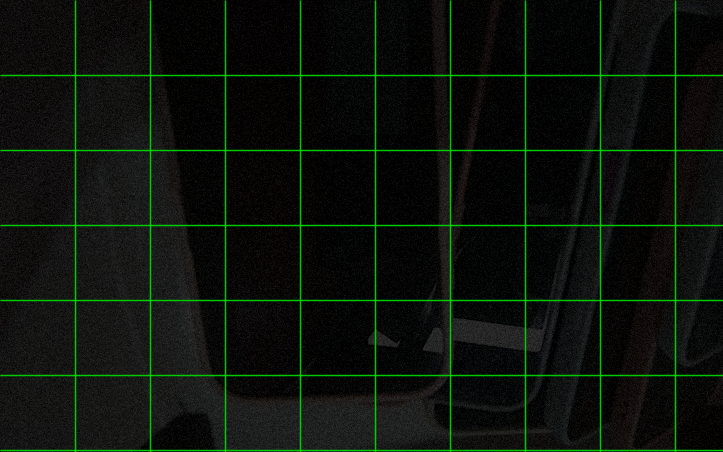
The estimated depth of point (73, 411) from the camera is 15.0 cm.
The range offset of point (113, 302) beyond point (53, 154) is 2.9 cm.
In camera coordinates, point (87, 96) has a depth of 14.5 cm.
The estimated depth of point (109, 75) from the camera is 14.8 cm.
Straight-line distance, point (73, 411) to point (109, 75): 8.1 cm.
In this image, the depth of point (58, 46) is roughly 13.1 cm.
